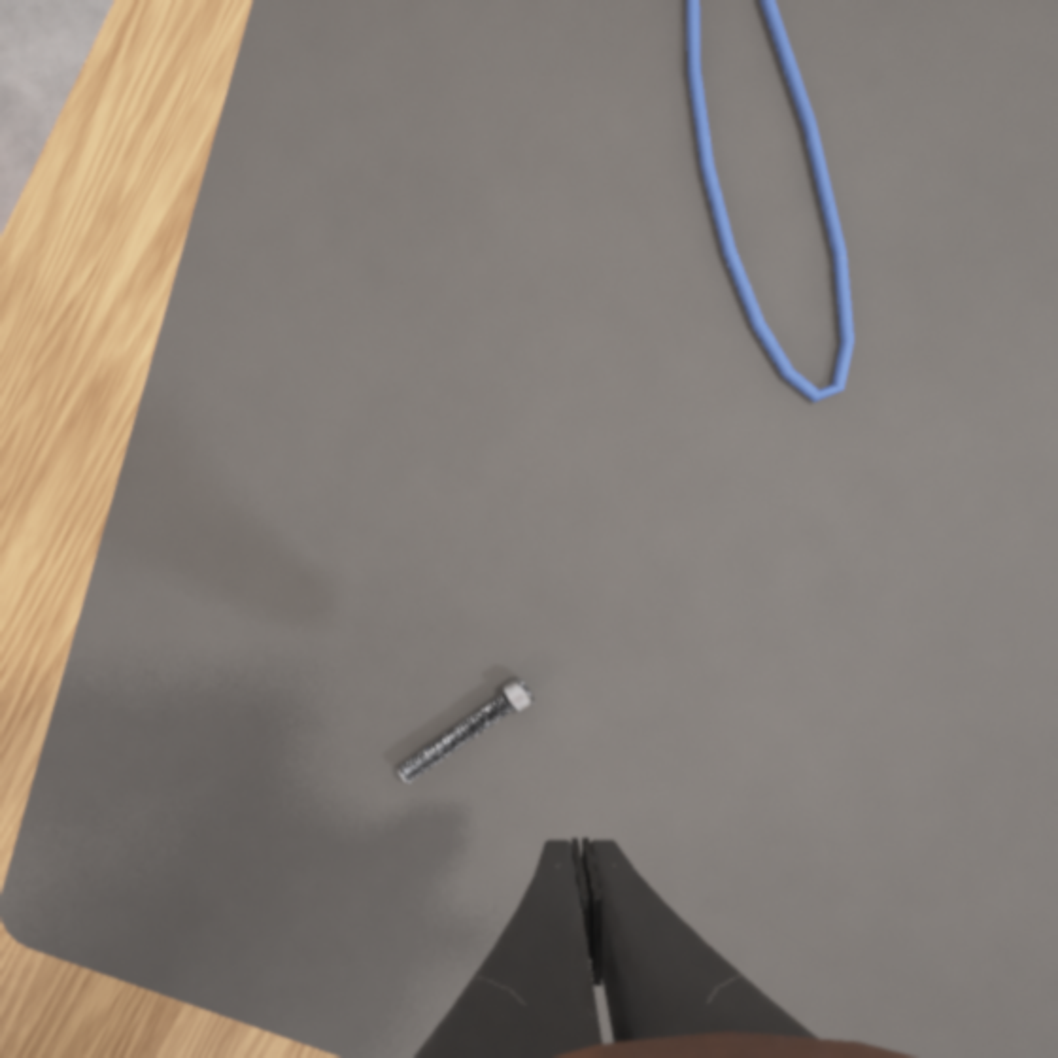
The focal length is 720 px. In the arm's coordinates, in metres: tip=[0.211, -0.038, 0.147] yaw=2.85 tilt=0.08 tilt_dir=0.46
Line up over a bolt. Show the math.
Bolt: pixel (469, 730)
Spot straight below the gripper: (574, 730)
Offset right in the image ~ -0.030 m
Offset up in the image ~ 0.002 m
Image right, in the arm's axes = (cos(yaw), sin(yaw)) = (cos(2.85), sin(2.85)) = (-0.958, 0.287)
Image up, in the arm's axes = (-sin(yaw), cos(yaw)) = (-0.287, -0.958)
Move = offset right * image right + offset up * image up = -0.030 * (-0.958, 0.287) + 0.002 * (-0.287, -0.958) = (0.028, -0.011) m
Goal = tip + move = (0.211, -0.038) + (0.028, -0.011) = (0.239, -0.049) m
Distance to move = sqrt(0.028**2 + (-0.011)**2) = 0.030 m
Lined up already (within 0.02 m)? 0.030 >= 0.02, so no
